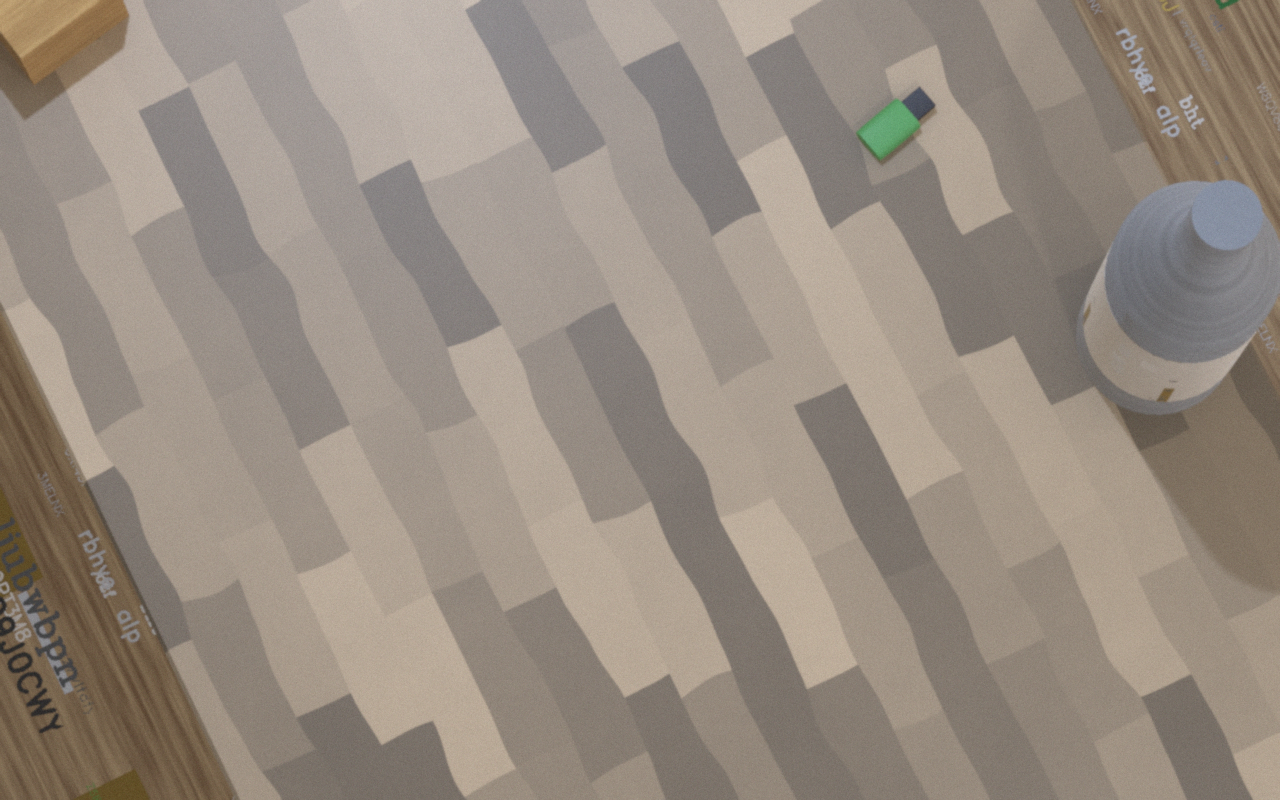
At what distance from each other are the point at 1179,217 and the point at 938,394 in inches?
9.97

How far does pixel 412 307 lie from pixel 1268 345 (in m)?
1.030

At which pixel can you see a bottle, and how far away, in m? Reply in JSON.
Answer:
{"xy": [1179, 296], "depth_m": 2.266}

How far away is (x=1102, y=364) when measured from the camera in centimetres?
242.9

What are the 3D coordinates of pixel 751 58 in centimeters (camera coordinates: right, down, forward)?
(5.4, -16.4, 250.7)

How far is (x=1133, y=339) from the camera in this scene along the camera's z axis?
2.330 meters

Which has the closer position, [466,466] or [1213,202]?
[1213,202]

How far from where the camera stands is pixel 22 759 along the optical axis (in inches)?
131.29

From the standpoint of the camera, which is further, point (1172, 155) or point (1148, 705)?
point (1172, 155)

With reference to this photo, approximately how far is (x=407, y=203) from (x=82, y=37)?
0.571 feet

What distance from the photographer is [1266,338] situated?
338.0 centimetres

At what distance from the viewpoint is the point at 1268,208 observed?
3.394m

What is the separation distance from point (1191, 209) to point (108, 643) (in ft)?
4.297

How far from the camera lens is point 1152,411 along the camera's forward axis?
2471 millimetres

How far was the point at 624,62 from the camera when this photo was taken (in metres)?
2.507

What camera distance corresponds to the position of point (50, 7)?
2.452 meters

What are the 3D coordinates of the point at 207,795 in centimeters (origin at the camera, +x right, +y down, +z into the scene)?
(-27.7, 25.3, 333.2)

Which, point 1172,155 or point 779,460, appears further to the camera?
point 1172,155
